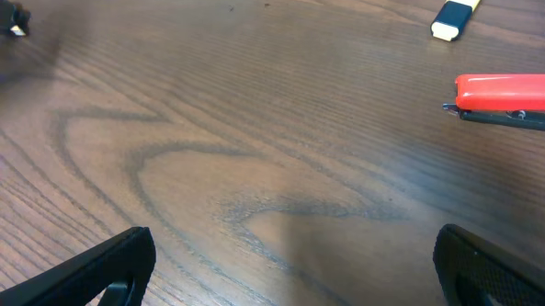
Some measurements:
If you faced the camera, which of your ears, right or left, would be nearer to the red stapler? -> left
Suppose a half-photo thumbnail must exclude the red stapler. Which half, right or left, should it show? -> left
